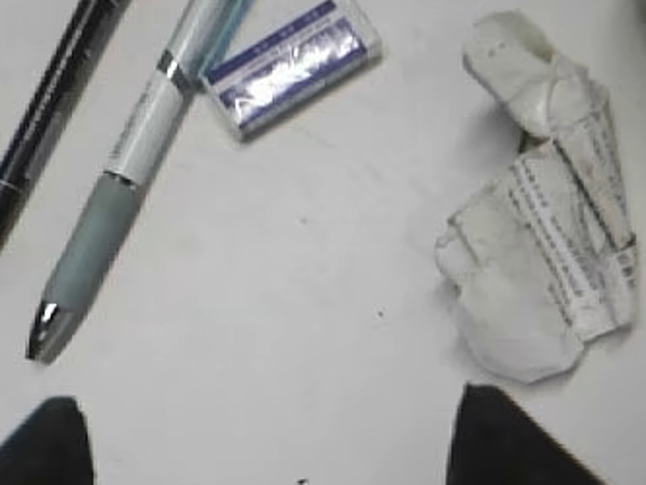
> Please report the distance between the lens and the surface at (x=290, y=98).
26.3cm
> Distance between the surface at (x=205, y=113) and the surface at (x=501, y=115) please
8.3cm
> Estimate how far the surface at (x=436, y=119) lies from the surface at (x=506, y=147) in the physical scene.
2.1cm
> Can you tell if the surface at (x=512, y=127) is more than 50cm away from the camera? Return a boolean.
False
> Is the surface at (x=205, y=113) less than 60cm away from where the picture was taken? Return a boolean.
True
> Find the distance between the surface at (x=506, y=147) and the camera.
26.5cm
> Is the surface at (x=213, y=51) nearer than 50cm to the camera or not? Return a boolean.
True
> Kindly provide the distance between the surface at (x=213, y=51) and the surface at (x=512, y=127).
8.7cm
